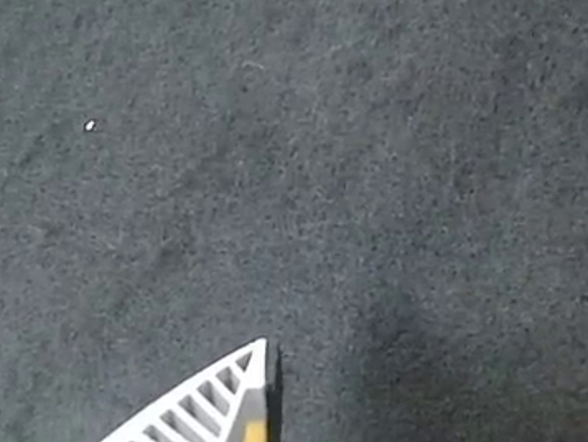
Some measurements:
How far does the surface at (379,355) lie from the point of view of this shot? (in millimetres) 142 mm.
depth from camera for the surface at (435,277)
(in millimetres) 141 mm.
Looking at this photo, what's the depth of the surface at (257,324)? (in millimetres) 150 mm.
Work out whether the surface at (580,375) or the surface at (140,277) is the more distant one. The surface at (140,277).
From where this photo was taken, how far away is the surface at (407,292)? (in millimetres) 142 mm.
